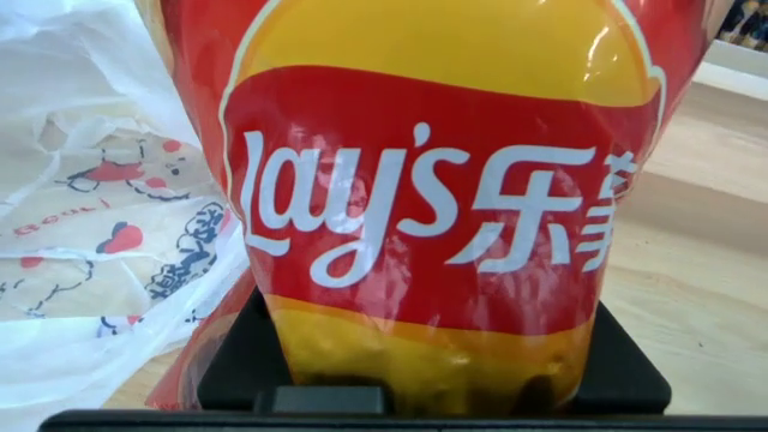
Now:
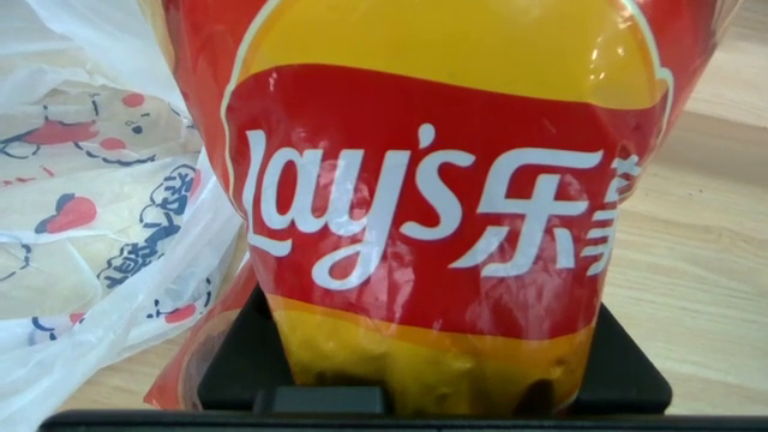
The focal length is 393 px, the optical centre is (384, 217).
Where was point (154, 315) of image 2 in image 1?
[191, 320]
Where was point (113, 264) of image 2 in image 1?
[155, 280]
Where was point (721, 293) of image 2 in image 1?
[652, 328]
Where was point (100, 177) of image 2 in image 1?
[145, 209]
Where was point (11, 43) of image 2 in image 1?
[82, 99]
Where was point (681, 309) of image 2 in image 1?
hidden
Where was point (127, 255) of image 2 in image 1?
[166, 273]
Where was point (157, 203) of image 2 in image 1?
[190, 233]
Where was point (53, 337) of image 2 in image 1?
[115, 333]
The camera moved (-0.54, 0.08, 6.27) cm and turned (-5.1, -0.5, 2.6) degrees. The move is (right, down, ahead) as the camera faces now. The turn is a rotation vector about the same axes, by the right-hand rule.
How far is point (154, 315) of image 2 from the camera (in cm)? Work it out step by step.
Same point in image 1: (191, 320)
Lens distortion: small
With the camera's turn undone = (191, 320) rotated by (5.1, 0.5, -2.6) degrees = (203, 291)
Parallax in x = 203 - 154 = 49 px
Pixels from centre = 203 - 384 = -181 px
Depth = (focal length * move right - pixels from centre * move ahead) / parallax = (393 * (-0.54) - (-181) * 6.27) / 49 = (-212.22 - (-1134.87)) / 49 = 922.65 / 49 = 18.8 cm
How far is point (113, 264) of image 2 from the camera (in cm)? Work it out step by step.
Same point in image 1: (155, 280)
Lens distortion: small
With the camera's turn undone = (155, 280) rotated by (5.1, 0.5, -2.6) degrees = (164, 254)
Parallax in x = 164 - 113 = 51 px
Pixels from centre = 164 - 384 = -220 px
Depth = (focal length * move right - pixels from centre * move ahead) / parallax = (393 * (-0.54) - (-220) * 6.27) / 51 = (-212.22 - (-1379.4)) / 51 = 1167.18 / 51 = 22.9 cm
